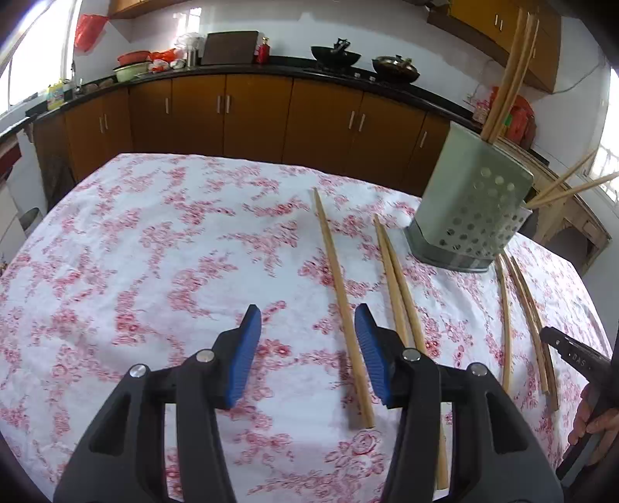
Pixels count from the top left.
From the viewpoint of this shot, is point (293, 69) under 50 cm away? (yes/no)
no
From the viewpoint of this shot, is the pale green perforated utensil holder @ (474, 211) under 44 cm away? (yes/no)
yes
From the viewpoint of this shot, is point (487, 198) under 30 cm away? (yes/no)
yes
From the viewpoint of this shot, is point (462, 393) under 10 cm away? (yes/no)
yes
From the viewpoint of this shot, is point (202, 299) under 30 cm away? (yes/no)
yes
